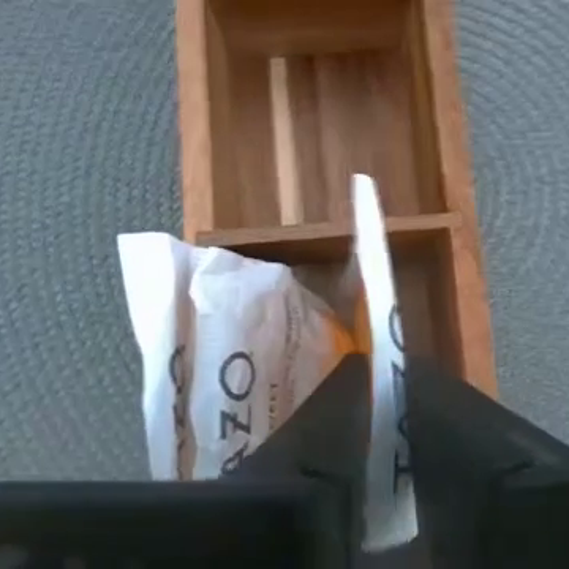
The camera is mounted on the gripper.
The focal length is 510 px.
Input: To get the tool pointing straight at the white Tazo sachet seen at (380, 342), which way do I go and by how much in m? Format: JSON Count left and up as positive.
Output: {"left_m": 0.003, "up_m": 0.010}
